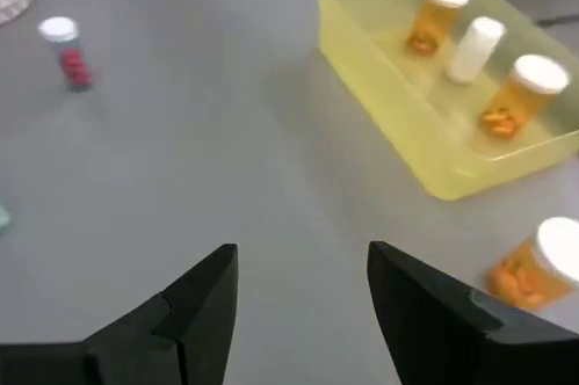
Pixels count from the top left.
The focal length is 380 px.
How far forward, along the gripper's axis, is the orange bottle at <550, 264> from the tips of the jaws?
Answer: 9.9 centimetres
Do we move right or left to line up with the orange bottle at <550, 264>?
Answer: right
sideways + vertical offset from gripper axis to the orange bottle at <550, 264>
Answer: 15.4 centimetres to the right, 6.0 centimetres down
